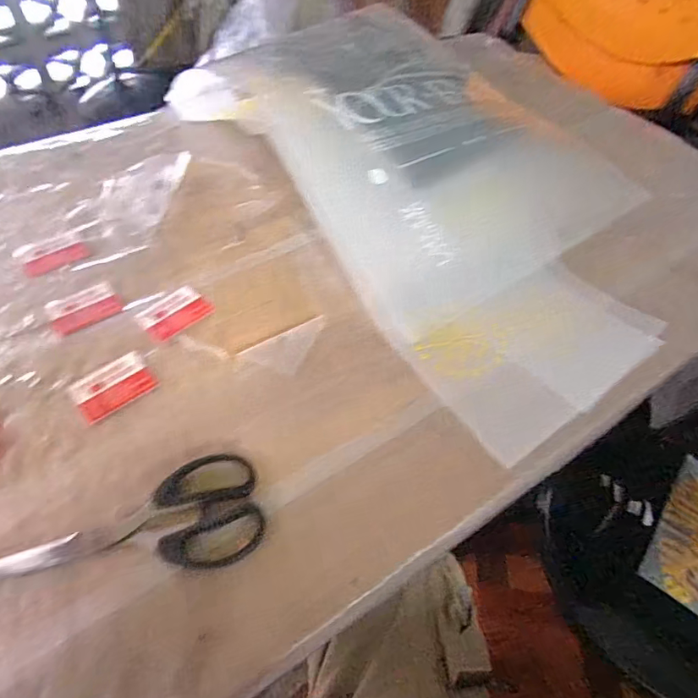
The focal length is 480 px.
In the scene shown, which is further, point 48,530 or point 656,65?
point 656,65

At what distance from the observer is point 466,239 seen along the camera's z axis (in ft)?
1.446

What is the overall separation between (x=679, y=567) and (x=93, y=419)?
2.276 ft

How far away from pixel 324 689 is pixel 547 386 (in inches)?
11.37

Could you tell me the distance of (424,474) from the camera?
319 mm

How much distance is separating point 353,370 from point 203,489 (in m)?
0.141

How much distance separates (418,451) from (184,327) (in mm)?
206

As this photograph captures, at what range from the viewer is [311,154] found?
1.433ft

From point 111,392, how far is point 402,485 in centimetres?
21.9

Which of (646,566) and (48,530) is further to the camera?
(646,566)

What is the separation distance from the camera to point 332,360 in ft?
1.225

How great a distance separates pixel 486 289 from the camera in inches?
16.56

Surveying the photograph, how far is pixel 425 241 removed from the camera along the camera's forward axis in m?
0.438

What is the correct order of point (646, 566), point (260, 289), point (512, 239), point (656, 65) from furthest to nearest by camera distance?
point (656, 65), point (646, 566), point (512, 239), point (260, 289)

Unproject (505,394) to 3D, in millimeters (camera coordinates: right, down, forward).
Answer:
(119, 35, 362)

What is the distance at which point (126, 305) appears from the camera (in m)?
0.392

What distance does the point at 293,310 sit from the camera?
1.305 ft

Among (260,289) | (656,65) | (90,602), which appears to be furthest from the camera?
(656,65)

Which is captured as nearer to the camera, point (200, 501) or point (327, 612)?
point (327, 612)

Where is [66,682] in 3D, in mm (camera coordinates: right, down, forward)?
(-149, 176, 238)

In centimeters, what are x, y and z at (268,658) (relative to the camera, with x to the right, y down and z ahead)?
(-4.4, 16.9, 24.9)

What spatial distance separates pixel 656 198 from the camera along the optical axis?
51.7 centimetres

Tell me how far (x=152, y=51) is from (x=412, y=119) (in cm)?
210.4
